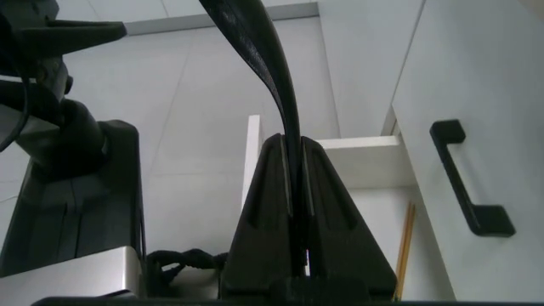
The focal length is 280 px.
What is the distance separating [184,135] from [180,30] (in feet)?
2.66

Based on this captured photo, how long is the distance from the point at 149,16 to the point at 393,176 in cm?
153.1

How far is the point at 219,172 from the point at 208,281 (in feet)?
1.35

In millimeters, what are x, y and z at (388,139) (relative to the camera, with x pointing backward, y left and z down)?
(-414, -176, -16)

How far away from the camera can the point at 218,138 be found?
3.423ft

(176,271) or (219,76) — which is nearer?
(176,271)

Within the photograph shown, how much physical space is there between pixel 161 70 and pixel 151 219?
0.83 meters

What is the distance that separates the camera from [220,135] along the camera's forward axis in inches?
41.46

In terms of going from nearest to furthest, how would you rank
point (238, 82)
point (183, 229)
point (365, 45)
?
point (365, 45)
point (183, 229)
point (238, 82)

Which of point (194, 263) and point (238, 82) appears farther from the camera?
point (238, 82)

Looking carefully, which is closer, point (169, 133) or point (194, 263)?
point (194, 263)

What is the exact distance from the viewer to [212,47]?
1432mm

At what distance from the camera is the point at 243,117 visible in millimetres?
1091

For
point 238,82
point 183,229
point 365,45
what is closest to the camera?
point 365,45

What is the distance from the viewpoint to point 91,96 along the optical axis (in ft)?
4.55

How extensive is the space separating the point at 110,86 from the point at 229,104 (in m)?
0.71

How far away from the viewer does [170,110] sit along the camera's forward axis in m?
1.20

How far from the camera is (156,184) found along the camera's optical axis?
977 mm

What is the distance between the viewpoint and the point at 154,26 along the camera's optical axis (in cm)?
151.5

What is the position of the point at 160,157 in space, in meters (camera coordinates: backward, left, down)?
(-1.047, 0.428, 0.028)

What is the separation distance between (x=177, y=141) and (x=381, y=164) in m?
0.84

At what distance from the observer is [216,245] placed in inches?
31.45

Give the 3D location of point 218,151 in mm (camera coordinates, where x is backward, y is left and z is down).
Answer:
(-1008, 198, 4)
